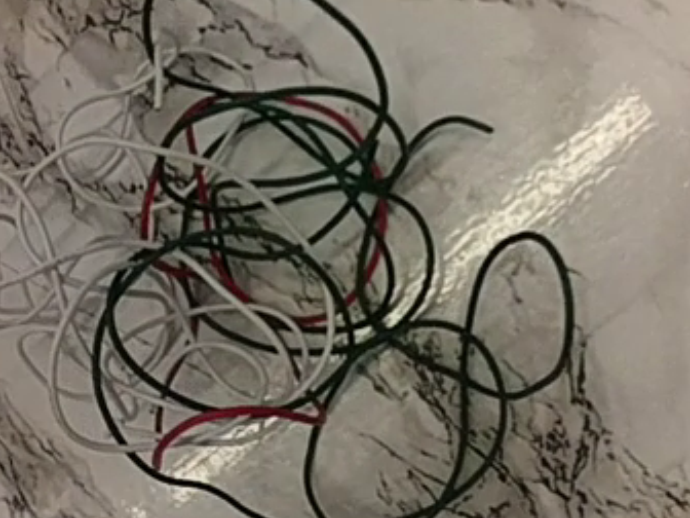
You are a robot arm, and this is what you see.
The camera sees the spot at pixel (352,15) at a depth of 8 in.
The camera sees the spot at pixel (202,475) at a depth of 8 in.
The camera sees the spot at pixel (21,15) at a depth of 9 in.
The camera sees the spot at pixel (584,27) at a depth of 7 in.
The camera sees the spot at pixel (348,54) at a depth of 8 in.
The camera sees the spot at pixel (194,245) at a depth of 8 in.
